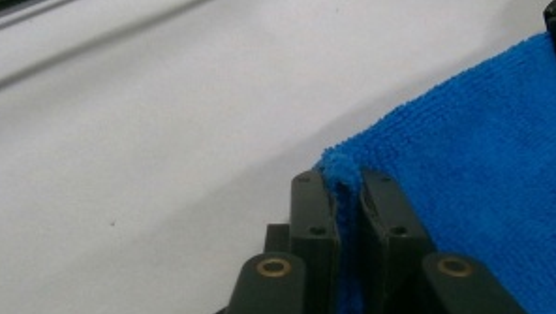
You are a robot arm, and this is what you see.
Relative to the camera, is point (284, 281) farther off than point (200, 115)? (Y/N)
N
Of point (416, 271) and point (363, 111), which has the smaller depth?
point (416, 271)
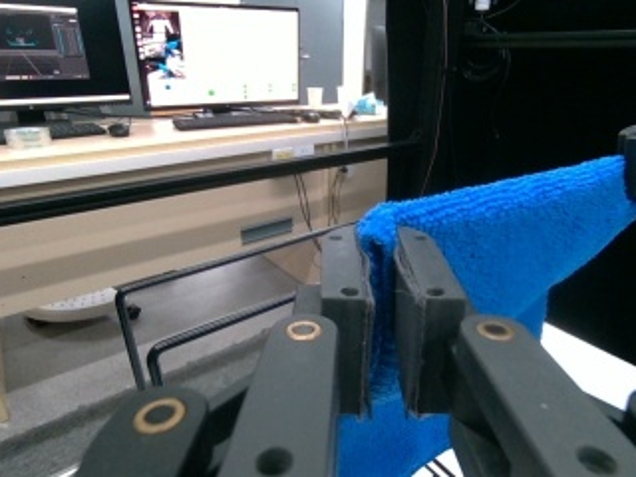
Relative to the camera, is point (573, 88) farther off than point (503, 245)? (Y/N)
Y
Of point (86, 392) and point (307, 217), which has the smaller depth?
point (86, 392)
